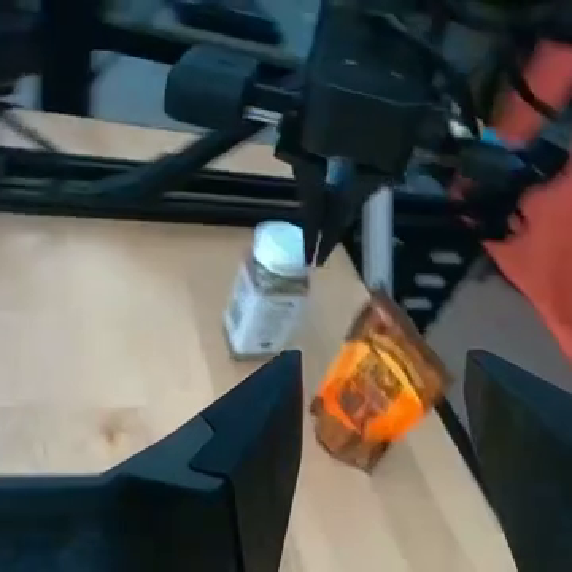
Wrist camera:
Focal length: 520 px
Question: If y grows downward from the top of the photo, does the orange packet at x=369, y=383 have a smaller y than the white-capped jar?
(A) yes
(B) no
Answer: B

Question: Drawing a vertical divider line midway between the white-capped jar and the orange packet at x=369, y=383, which side of it is the white-capped jar on, right or left?
(A) right
(B) left
Answer: B

Question: A tool is carried from the white-capped jar straight over to the orange packet at x=369, y=383. Does it head left or right in the picture?
(A) right
(B) left
Answer: A

Question: Reading the photo row by row from the bottom, which of the white-capped jar or the orange packet at x=369, y=383 would you reach first?
(A) the white-capped jar
(B) the orange packet
Answer: B

